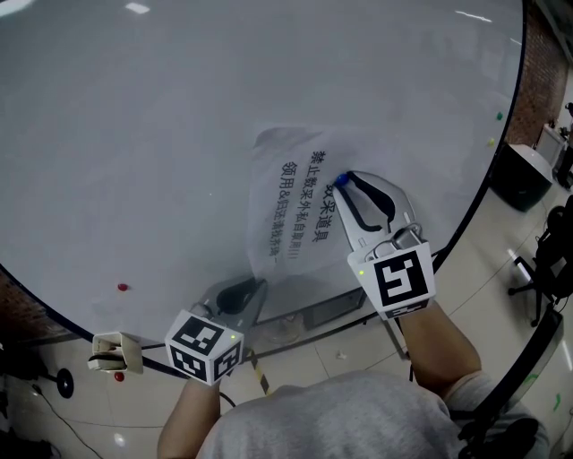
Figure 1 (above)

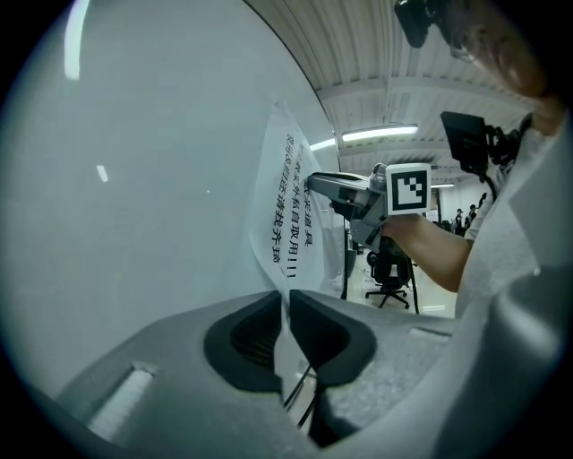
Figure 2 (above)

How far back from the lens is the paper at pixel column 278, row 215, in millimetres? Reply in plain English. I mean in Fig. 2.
The distance from the camera to the paper at pixel column 278, row 215 is 155 mm.
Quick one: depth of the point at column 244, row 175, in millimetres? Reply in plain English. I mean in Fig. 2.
In camera coordinates, the point at column 244, row 175 has a depth of 111 mm.
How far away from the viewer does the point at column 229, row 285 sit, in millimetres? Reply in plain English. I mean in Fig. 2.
The z-distance from the camera to the point at column 229, row 285 is 94 mm.
